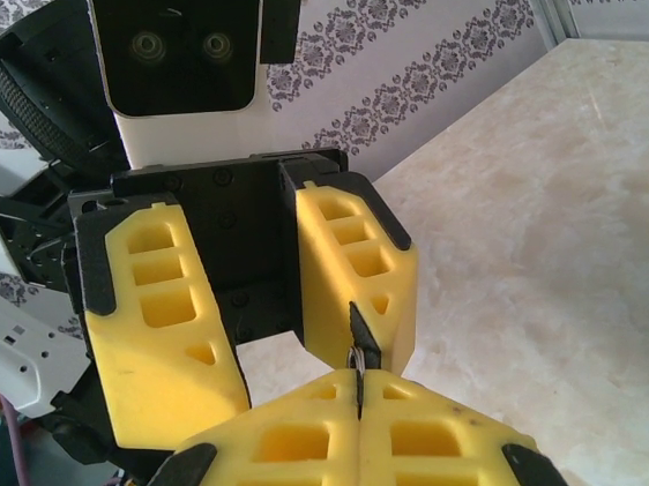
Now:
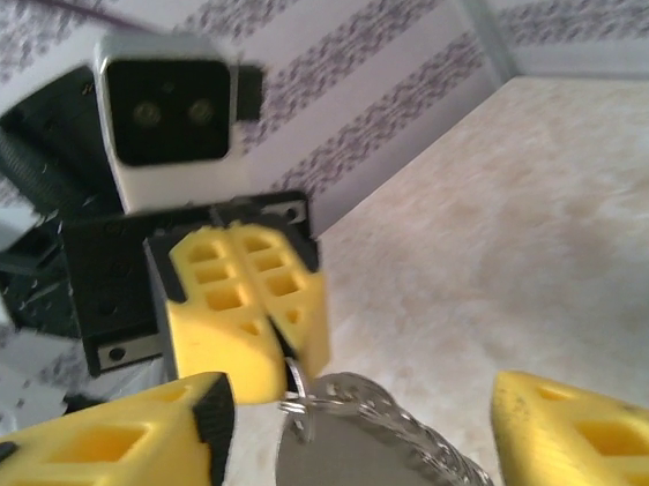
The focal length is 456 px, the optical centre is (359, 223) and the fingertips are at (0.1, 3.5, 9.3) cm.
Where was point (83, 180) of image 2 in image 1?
[91, 123]
